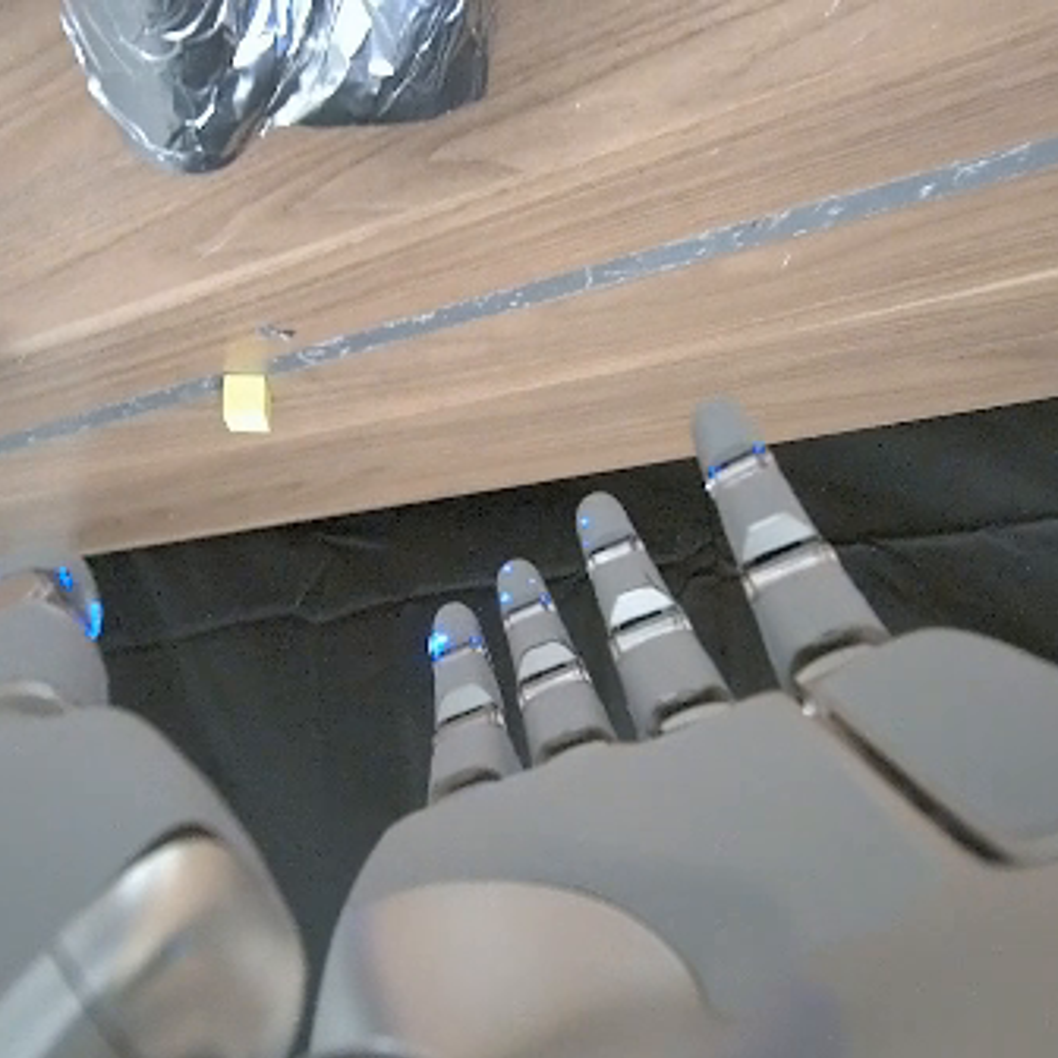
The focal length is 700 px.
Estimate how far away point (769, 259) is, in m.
0.350
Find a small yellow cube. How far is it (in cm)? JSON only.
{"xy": [247, 392], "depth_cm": 44.8}
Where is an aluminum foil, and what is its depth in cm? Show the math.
Position in the image: (212, 67)
Edge pixels: (89, 86), (483, 86)
Size in the image = 483 − 89 = 394 px
Real size ≈ 12.4 cm
Depth = focal length × real size ÷ size in the image = 700 × 12.4 ÷ 394 = 22.0 cm
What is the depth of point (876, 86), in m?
0.261
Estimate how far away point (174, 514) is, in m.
0.704
